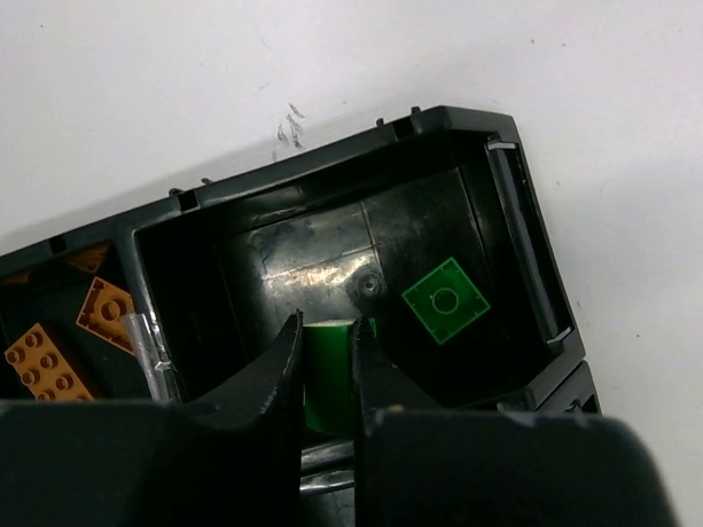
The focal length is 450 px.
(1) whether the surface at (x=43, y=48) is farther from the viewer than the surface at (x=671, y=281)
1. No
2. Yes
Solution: 2. Yes
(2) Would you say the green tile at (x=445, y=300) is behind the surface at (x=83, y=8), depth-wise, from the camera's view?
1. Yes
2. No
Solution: 2. No
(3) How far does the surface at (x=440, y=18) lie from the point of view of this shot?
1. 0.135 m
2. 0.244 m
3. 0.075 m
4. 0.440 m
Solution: 2. 0.244 m
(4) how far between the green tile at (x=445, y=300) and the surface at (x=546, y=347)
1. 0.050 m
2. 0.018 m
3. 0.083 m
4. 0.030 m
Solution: 1. 0.050 m
